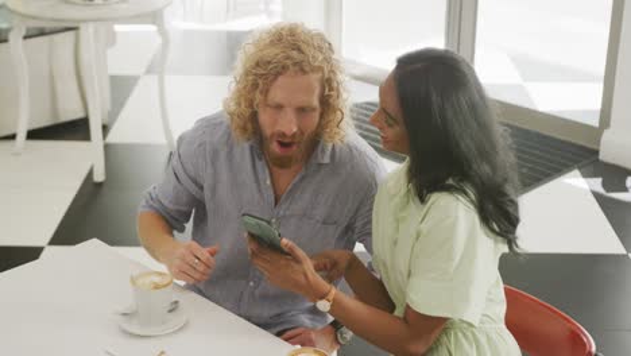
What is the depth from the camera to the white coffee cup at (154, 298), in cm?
319.9
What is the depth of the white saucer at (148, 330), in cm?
321.1
